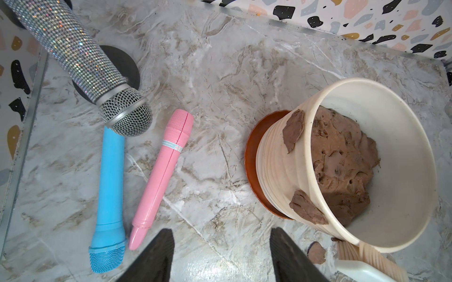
### Where is the glittery silver microphone near (47, 18) left-right relative to the gripper fingers, and how far in centimeters? No need to be exact. Use a full sentence.
The left/right displacement of the glittery silver microphone near (47, 18) relative to the tool tip is 15 centimetres left.

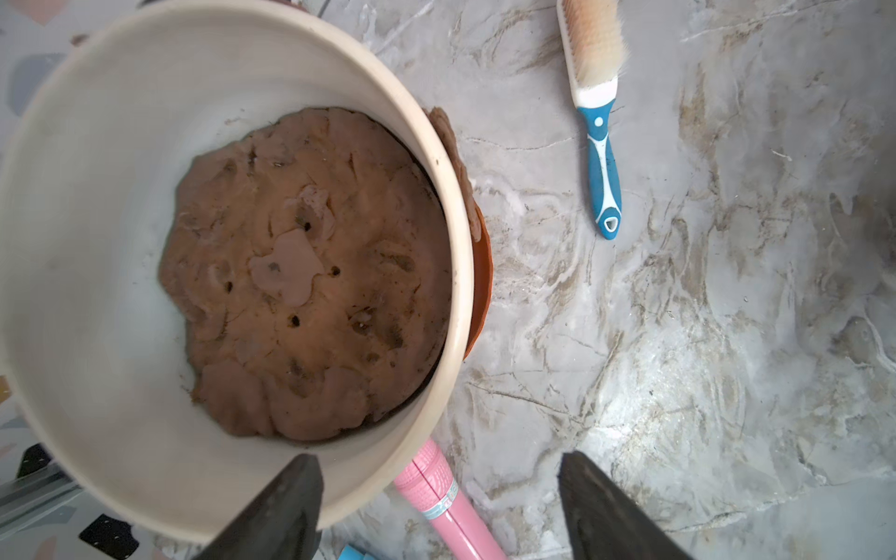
### Where is the white brush near (589, 20) left-right relative to the gripper fingers, and how far in centimeters? No need to be exact. Use a full sentence.
The left/right displacement of the white brush near (589, 20) relative to the tool tip is 11 centimetres right.

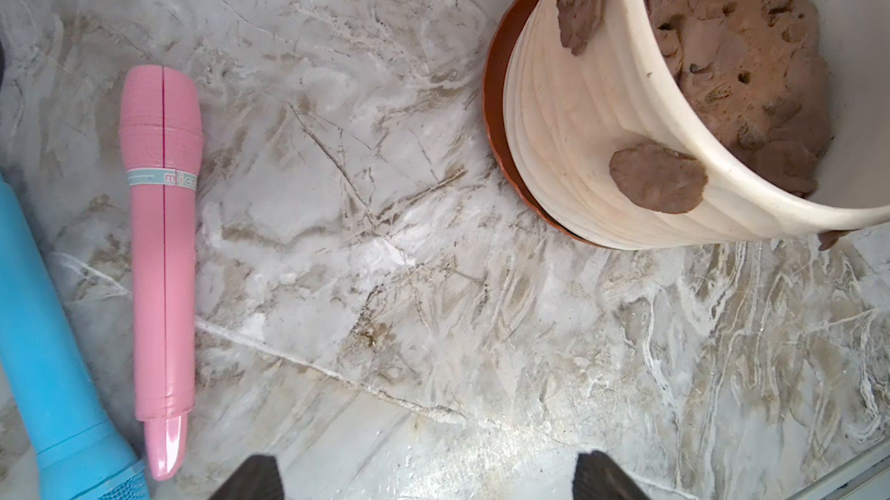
### Where is the blue toy microphone near (93, 491) left-right relative to the gripper fingers, and how far in centimeters? No need to be exact. Use a full sentence.
The left/right displacement of the blue toy microphone near (93, 491) relative to the tool tip is 18 centimetres left.

